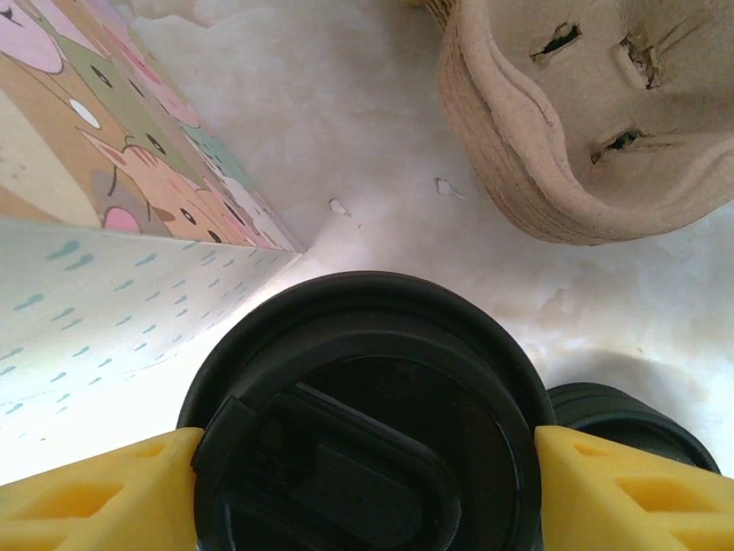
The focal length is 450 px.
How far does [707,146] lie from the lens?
137 mm

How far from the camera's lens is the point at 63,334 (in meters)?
0.078

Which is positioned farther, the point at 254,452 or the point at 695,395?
the point at 695,395

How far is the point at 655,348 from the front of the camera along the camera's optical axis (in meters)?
0.217

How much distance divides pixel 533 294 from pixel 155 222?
187mm

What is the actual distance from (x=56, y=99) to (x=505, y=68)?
0.115m

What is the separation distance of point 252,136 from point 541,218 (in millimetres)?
138

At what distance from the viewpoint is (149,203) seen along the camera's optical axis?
69 millimetres

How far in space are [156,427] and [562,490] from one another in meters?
0.201

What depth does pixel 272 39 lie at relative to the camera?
21.2 centimetres

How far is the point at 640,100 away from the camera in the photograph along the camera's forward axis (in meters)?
0.174

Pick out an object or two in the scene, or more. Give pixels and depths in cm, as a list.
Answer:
- coffee [367, 403]: 8.8 cm

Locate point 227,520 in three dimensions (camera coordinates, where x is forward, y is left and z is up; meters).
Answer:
(0.085, 0.026, -0.046)

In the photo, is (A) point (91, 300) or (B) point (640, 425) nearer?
(A) point (91, 300)

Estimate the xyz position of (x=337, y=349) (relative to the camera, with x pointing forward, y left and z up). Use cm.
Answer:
(8.3, 0.5, -1.3)

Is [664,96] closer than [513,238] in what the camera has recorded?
Yes

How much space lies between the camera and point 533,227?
6.33 inches

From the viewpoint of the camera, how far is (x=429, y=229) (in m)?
0.215
